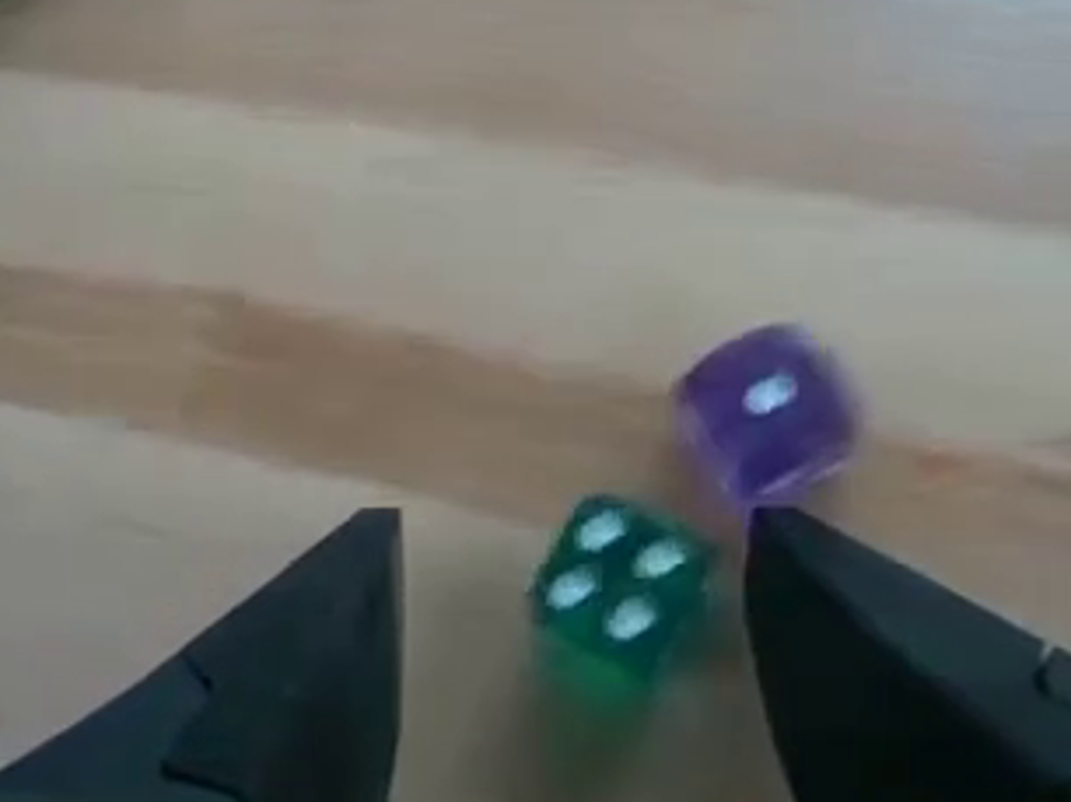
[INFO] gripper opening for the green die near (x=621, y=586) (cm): 1.5
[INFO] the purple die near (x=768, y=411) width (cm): 1.6
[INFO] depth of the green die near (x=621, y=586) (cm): 10.5
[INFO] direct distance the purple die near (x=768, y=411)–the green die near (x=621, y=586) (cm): 2.2
